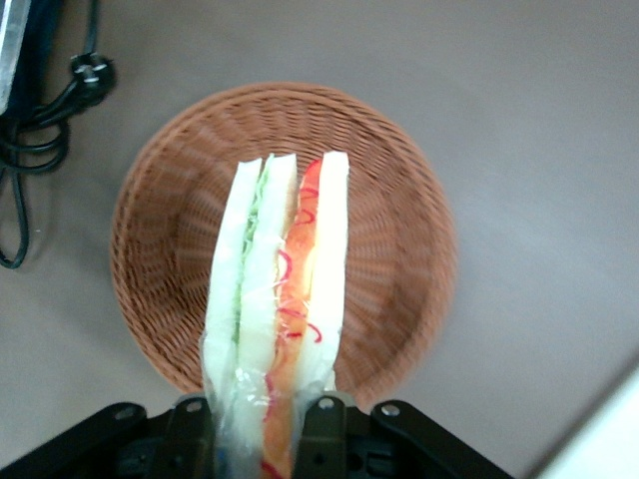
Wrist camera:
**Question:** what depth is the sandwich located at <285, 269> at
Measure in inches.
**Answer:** Roughly 5.0 in.

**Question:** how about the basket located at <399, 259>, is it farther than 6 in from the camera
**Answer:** yes

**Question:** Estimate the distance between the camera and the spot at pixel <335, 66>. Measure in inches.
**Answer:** The camera is 14.1 in from the spot at pixel <335, 66>.

